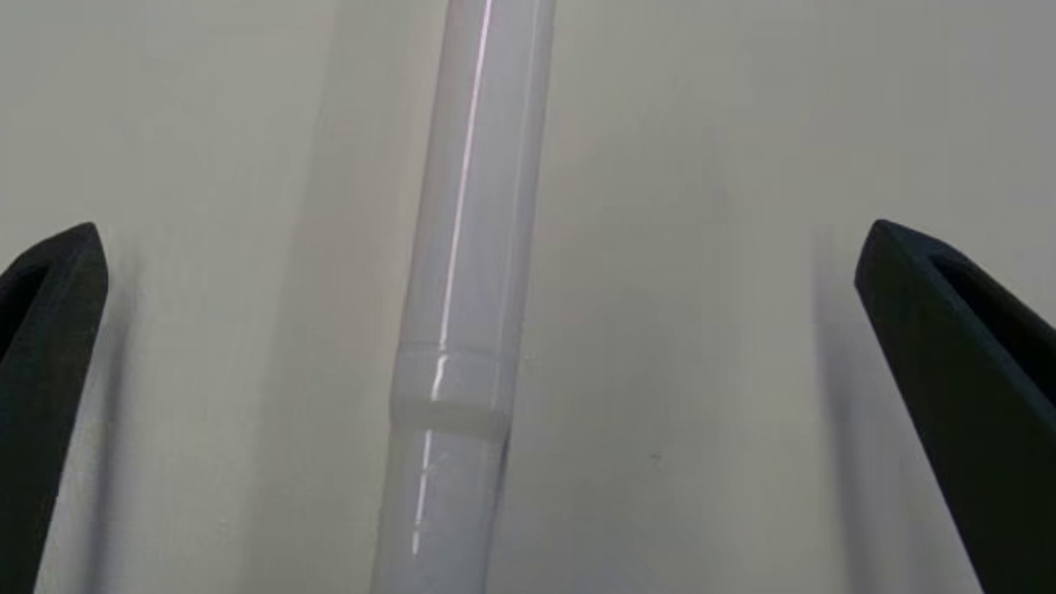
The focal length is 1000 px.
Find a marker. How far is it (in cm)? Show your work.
Position in the image: (475, 194)
Edges: (421, 190), (535, 202)
Span in the image = √((535 - 421)² + (202 - 190)²) = 115 px
Actual span ≈ 1.6 cm
Depth = focal length · actual span / span in the image = 1000 · 1.6 / 115 = 13.9 cm
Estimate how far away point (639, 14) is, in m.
0.16
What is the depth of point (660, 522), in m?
0.14
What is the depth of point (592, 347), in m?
0.14
